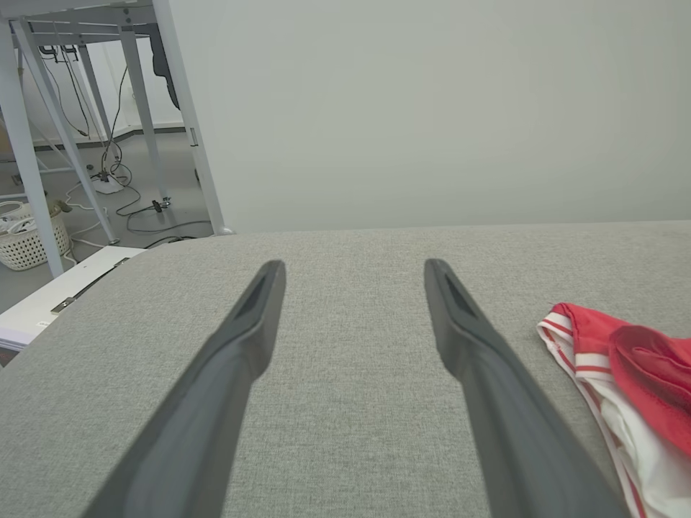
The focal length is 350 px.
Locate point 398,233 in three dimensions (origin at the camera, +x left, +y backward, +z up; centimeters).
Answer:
(-6.9, -45.2, 3.4)

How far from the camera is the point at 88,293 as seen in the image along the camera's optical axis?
0.407 meters

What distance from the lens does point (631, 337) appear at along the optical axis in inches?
8.58

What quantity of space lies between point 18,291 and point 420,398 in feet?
4.606

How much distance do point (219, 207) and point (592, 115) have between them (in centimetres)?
71.1

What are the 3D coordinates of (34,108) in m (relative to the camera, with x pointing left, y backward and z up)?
(2.257, -2.386, 1.088)

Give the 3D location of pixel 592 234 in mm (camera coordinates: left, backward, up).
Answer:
(-298, -419, 29)

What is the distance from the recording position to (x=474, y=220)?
0.688m

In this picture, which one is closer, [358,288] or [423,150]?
[358,288]

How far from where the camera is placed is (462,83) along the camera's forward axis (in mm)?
561

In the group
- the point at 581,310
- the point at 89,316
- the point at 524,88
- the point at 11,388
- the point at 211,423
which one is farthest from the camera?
the point at 524,88

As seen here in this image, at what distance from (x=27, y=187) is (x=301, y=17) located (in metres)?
0.859

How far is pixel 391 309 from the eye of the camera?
0.314 m

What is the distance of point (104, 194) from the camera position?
1.780 m

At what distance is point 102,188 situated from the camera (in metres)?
1.838

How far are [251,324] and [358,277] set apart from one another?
283 mm

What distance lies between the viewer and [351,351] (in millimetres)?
277

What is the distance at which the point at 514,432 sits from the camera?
0.198 feet

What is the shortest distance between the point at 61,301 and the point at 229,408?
848 mm

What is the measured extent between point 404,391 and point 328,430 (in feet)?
0.190

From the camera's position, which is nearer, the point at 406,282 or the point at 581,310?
the point at 581,310

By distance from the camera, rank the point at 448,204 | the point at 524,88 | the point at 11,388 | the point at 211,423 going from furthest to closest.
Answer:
the point at 448,204 → the point at 524,88 → the point at 11,388 → the point at 211,423

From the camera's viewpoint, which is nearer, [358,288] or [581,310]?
[581,310]
